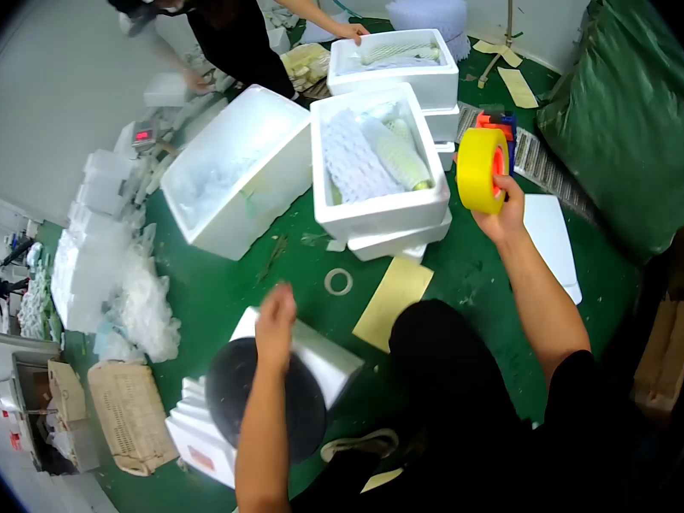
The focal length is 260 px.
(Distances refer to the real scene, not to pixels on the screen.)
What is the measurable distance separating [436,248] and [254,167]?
67.3 cm

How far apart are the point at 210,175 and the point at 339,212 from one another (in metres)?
0.833

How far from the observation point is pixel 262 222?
98.2 cm

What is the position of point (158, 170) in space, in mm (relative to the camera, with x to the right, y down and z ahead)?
(-1195, -565, 1346)

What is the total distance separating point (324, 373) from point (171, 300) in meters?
0.959

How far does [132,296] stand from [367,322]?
1.218 meters

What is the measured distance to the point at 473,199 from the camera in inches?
12.42

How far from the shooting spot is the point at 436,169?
0.456 metres

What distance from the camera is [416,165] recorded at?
483 millimetres

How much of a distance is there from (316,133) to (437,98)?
14.16 inches

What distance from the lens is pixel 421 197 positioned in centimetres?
45.8

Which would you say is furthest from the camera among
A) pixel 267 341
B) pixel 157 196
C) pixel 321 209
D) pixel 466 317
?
pixel 157 196

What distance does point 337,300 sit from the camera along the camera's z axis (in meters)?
0.892

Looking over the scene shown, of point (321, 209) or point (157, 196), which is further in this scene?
point (157, 196)

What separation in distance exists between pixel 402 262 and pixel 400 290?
0.307 ft

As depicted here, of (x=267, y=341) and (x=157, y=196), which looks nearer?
(x=267, y=341)

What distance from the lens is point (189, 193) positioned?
978 millimetres

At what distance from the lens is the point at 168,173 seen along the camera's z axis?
917 mm

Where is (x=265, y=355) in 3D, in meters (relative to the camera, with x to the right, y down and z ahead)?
(-0.121, 0.157, 0.385)

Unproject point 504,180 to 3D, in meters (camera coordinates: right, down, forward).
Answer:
(0.240, -0.112, 0.324)

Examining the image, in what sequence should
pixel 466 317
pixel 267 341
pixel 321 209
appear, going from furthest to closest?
pixel 466 317 > pixel 321 209 > pixel 267 341

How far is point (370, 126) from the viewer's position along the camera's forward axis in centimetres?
54.6

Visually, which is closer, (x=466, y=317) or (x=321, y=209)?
(x=321, y=209)
